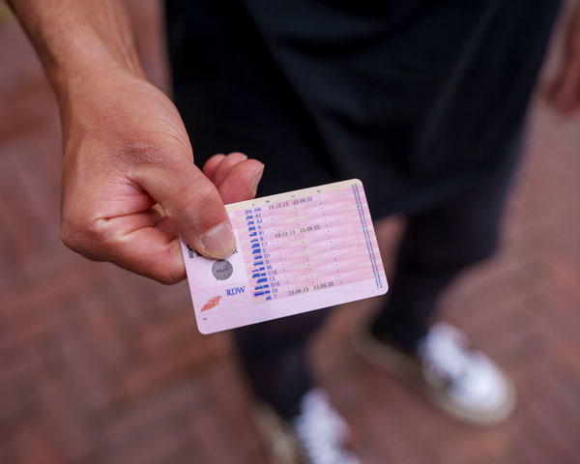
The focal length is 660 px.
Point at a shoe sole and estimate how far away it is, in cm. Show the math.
Location: (419, 382)
Endpoints: (351, 339), (504, 419)
Size in the image = √((504 - 351)² + (419 - 339)²) = 173 px
Real size ≈ 24.2 cm
Distance from the camera = focal length × real size / size in the image = 660 × 24.2 / 173 = 92.3 cm
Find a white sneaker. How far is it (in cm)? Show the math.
Location: (447, 373)
Endpoints: (354, 331), (514, 404)
Size in the image = √((514 - 354)² + (404 - 331)²) = 176 px
Real size ≈ 24.3 cm
Distance from the camera = focal length × real size / size in the image = 660 × 24.3 / 176 = 91.1 cm
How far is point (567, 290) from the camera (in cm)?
99.5
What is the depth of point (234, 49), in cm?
52.8
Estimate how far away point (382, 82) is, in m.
0.542
